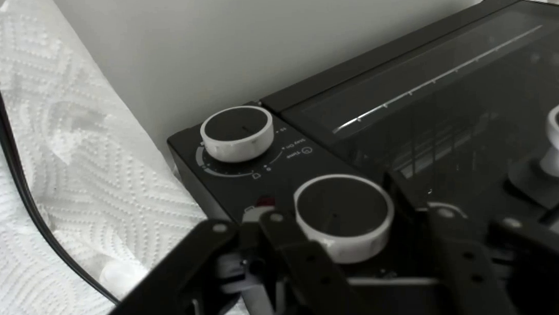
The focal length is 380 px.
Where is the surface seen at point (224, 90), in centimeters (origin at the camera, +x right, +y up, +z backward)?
(-4.2, 5.1, -28.7)

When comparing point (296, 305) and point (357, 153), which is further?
point (357, 153)

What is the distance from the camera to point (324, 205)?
0.510ft

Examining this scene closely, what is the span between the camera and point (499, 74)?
0.915 ft

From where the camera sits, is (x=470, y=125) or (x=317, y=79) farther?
(x=317, y=79)

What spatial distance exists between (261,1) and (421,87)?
5.24 inches

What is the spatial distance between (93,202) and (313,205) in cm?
14.0

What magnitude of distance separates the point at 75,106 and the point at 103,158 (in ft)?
0.101

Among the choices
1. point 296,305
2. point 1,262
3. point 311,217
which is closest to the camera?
point 296,305

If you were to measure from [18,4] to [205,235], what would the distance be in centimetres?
15.7

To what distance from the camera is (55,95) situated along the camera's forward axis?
0.197 m

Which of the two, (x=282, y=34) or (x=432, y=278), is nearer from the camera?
(x=432, y=278)

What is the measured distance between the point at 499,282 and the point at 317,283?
0.042m

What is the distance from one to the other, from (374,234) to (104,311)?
240mm

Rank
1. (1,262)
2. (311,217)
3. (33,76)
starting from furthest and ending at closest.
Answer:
(1,262) → (33,76) → (311,217)

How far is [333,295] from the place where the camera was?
82mm

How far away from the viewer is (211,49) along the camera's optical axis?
0.270m

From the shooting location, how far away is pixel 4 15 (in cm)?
18.1

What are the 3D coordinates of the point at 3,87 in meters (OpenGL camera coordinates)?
(-0.148, 0.038, -0.198)

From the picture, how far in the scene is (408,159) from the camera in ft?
0.710

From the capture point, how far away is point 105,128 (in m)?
0.194

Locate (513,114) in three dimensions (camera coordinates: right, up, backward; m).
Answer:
(0.146, 0.027, -0.240)

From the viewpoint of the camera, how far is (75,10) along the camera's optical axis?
0.712 feet
